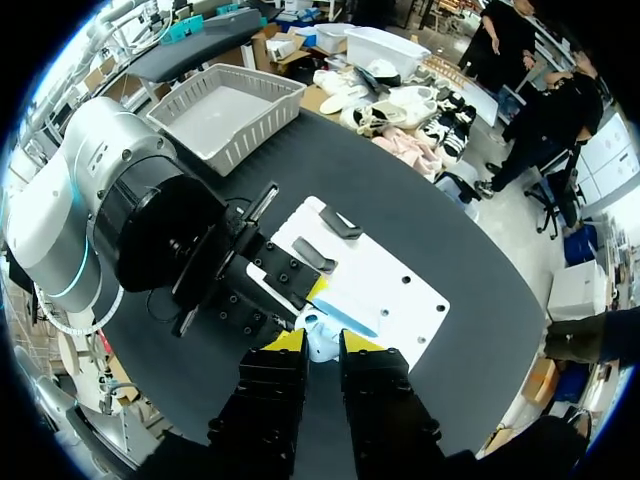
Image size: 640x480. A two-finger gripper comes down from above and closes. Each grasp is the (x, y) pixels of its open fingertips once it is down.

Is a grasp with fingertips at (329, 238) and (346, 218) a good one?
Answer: Yes

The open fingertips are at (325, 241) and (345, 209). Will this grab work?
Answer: Yes

